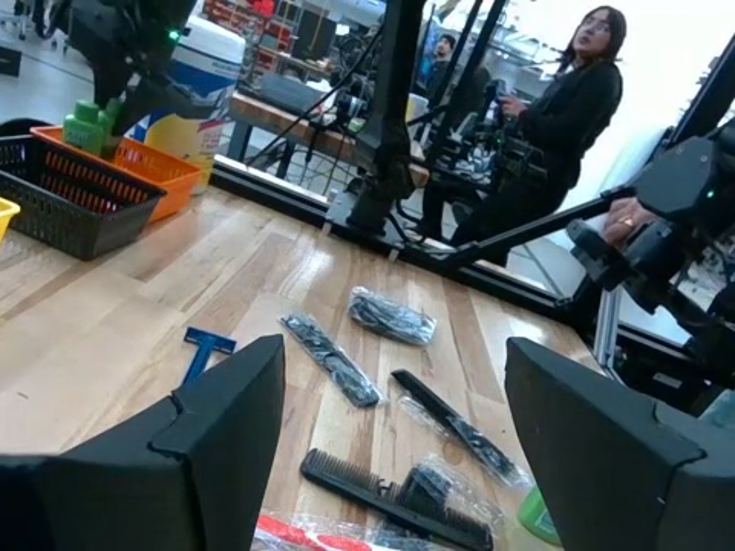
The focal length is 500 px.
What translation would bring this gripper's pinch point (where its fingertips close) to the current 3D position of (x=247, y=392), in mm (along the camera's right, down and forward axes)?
(-26, -1, -31)

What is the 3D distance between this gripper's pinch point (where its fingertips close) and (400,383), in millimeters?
348

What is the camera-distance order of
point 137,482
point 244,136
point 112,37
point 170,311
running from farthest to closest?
point 244,136 > point 112,37 > point 170,311 > point 137,482

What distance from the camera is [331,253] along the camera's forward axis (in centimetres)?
68.7

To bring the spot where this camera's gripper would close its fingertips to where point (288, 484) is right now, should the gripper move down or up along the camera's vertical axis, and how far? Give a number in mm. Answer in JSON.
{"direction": "down", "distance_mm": 108}

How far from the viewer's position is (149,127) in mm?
618

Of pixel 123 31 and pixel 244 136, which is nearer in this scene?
pixel 123 31

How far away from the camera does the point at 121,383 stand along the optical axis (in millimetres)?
320

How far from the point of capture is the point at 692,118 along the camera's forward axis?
0.679 metres

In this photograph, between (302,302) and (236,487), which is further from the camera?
(302,302)

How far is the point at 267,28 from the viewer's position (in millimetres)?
2913

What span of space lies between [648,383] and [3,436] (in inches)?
34.36

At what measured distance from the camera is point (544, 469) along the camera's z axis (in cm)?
8.9

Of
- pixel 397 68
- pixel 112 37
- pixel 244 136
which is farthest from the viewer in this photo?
pixel 244 136

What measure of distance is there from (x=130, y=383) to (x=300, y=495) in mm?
135

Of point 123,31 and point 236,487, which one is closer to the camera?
point 236,487

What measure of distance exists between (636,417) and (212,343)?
354mm

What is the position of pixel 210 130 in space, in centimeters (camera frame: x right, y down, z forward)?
(-20.5, -18.9, 64.0)

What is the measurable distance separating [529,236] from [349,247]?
269 mm

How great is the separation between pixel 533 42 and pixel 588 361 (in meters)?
3.297

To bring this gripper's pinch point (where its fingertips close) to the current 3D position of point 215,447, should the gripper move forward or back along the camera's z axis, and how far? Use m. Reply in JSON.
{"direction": "back", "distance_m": 0.044}

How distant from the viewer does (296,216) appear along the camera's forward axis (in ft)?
2.524

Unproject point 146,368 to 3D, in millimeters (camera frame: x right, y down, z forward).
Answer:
(-156, 65, 341)

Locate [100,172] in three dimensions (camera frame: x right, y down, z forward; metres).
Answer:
(-0.276, -0.107, 0.500)

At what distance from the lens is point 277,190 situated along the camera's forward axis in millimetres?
800

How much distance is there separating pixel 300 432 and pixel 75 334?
174 millimetres

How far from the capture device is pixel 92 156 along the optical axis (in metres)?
0.499
